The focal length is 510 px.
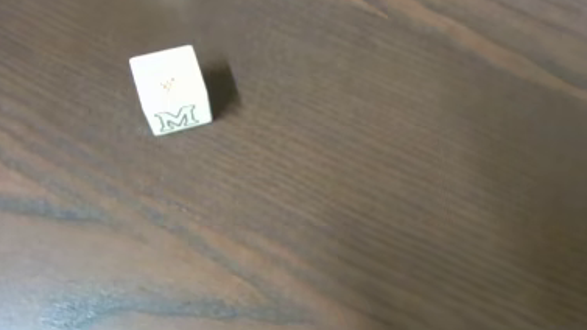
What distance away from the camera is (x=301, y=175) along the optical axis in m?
0.266

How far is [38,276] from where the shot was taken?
239 mm

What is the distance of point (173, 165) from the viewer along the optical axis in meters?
0.263

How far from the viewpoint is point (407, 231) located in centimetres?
25.8

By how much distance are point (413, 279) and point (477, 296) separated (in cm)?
3.5

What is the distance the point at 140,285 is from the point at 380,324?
0.116m

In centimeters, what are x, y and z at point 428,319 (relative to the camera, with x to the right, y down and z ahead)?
(6.8, 7.7, 24.2)

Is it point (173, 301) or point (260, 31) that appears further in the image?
point (260, 31)

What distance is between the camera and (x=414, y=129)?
0.280 meters

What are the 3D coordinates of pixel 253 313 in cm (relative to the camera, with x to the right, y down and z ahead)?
(-1.9, 7.1, 23.8)

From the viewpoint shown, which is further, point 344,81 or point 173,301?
point 344,81

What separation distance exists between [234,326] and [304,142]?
10.1 centimetres

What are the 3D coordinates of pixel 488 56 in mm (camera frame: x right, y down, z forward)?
(118, -65, 302)

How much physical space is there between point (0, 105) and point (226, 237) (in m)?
0.132

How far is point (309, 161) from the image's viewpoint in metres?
0.269

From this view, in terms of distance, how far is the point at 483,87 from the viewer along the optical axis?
0.963ft

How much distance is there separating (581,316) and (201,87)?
0.742 ft

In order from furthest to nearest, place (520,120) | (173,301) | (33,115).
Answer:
(520,120) → (33,115) → (173,301)

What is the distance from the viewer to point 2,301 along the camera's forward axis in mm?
234

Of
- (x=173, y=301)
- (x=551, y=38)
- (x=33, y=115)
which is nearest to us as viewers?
(x=173, y=301)

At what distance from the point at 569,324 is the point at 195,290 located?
191mm

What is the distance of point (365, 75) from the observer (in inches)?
11.43

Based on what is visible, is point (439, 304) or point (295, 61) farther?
point (295, 61)
